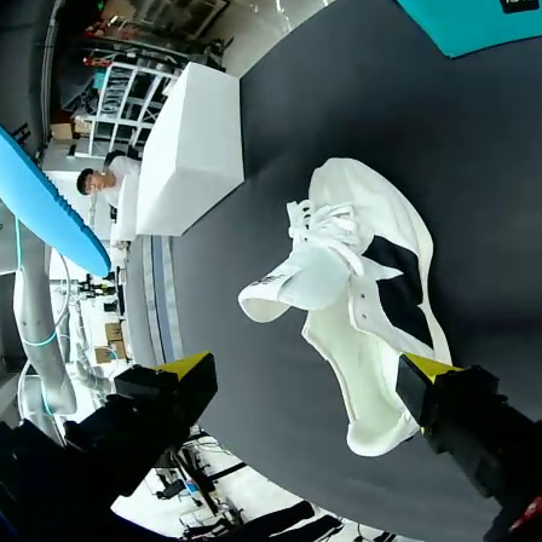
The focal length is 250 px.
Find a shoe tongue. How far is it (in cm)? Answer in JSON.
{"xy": [311, 277], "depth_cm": 16.3}
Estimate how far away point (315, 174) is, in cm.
27.3
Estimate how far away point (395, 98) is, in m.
0.249
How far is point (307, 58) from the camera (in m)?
0.343
